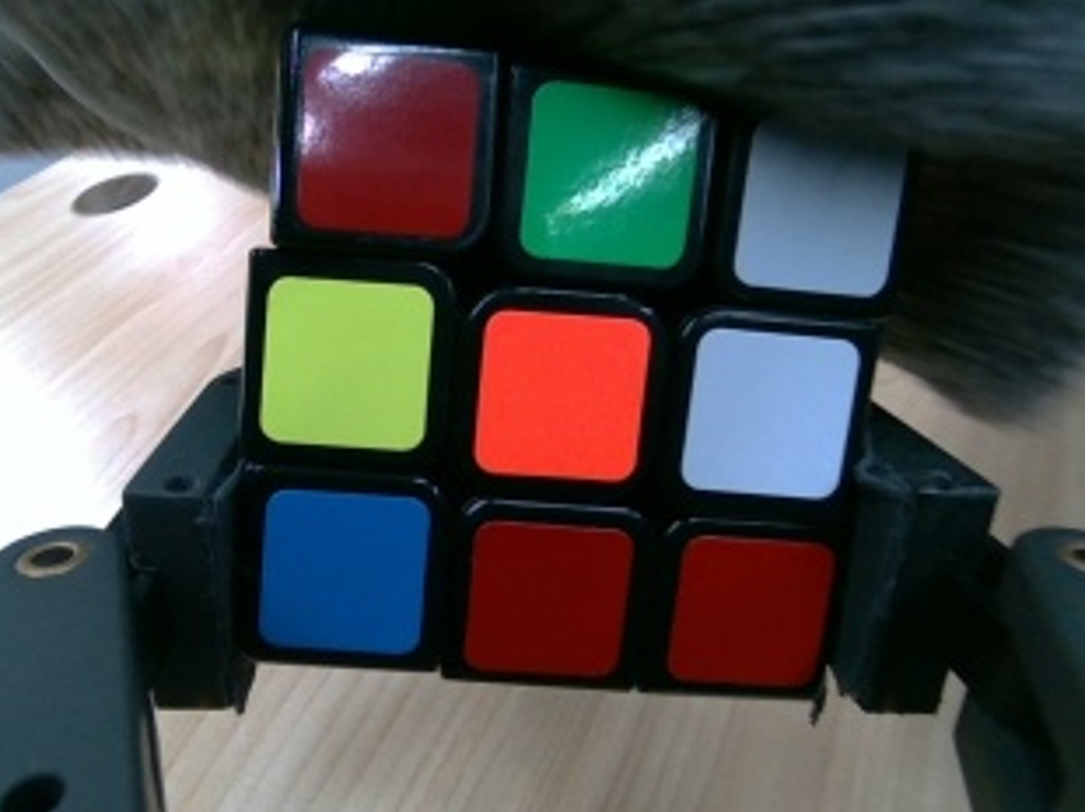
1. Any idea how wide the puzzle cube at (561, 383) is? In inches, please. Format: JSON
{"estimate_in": 2.5}
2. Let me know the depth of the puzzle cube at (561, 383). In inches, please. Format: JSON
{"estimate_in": 3.0}
